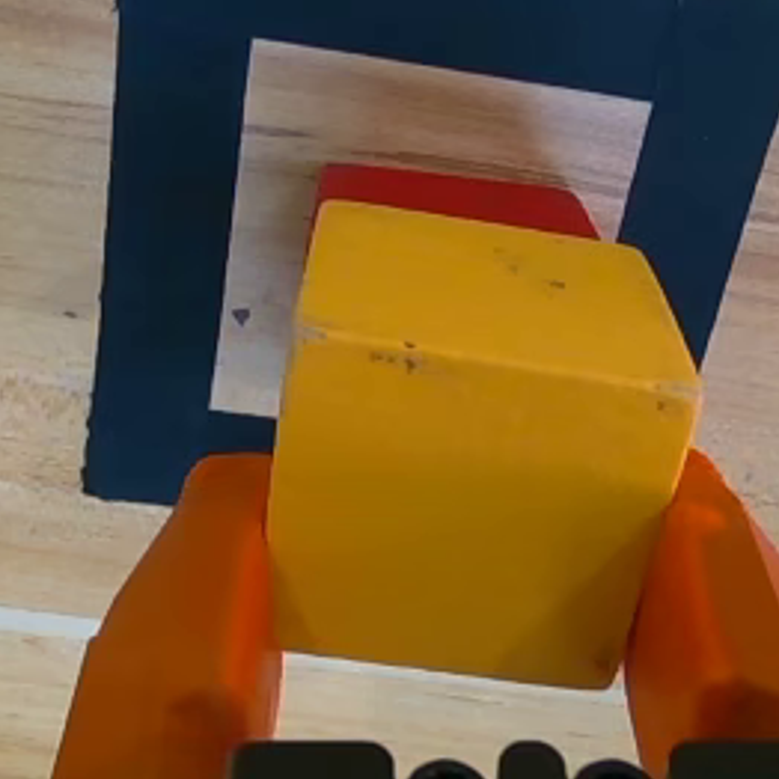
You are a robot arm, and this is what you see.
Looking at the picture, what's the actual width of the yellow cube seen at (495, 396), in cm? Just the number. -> 4.0
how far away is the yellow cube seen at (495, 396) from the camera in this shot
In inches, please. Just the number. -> 4.5
